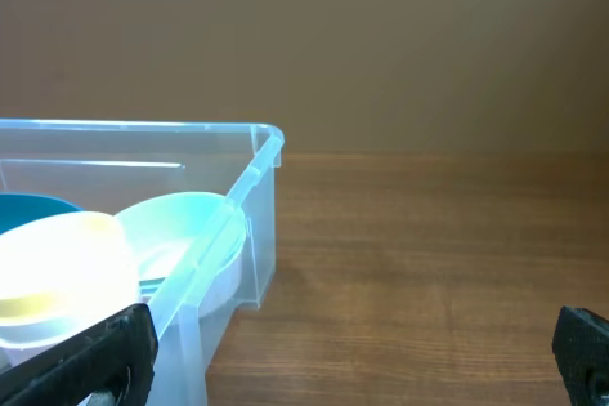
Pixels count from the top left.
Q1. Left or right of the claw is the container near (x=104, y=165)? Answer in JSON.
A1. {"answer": "left"}

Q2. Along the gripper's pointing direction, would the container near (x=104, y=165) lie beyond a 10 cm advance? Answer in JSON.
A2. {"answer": true}

